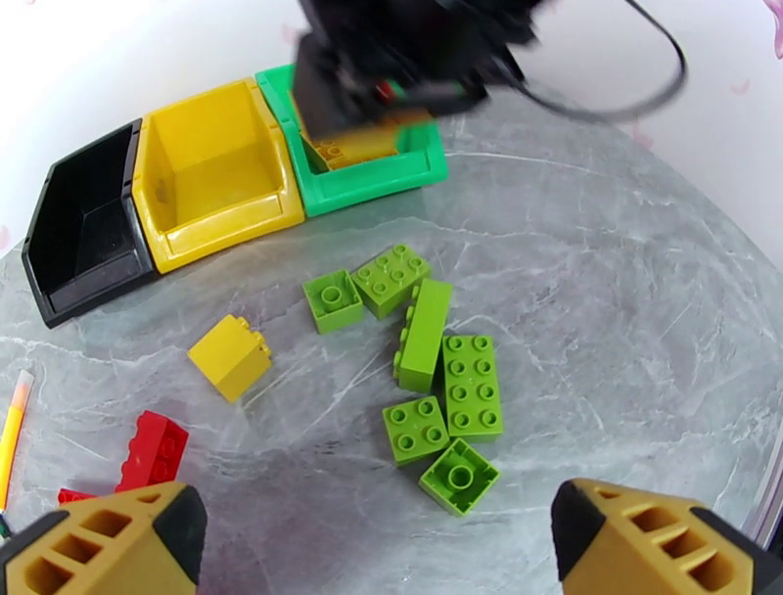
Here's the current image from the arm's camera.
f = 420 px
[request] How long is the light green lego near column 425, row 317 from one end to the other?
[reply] roughly 6.9 cm
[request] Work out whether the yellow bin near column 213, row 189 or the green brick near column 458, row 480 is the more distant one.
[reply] the yellow bin
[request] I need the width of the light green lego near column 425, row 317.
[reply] roughly 2.3 cm
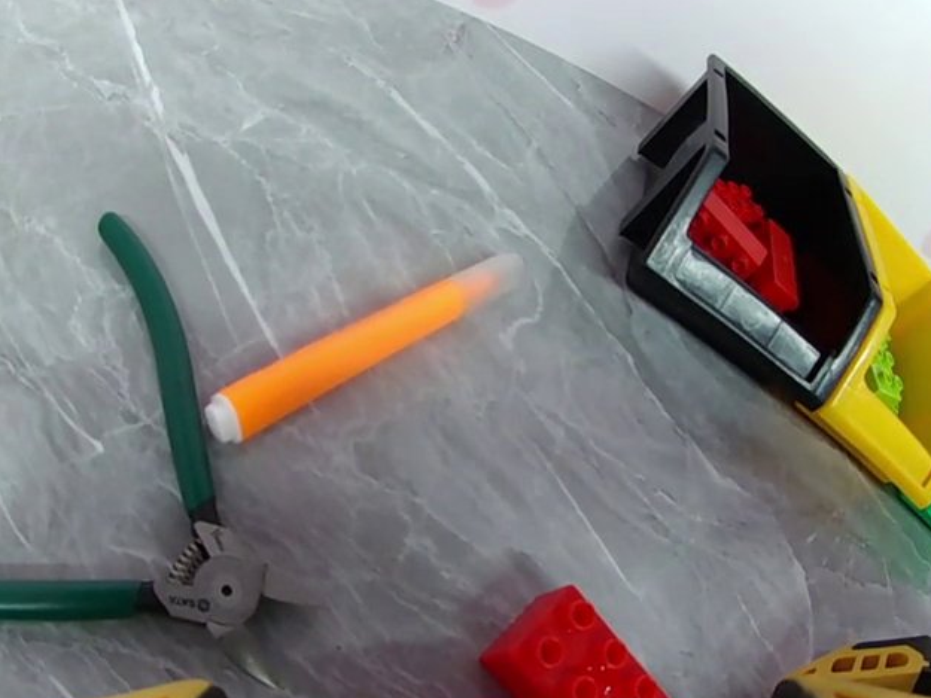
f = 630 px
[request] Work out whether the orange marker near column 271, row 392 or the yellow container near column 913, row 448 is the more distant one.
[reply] the yellow container
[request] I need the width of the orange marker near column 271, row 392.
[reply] roughly 1.5 cm
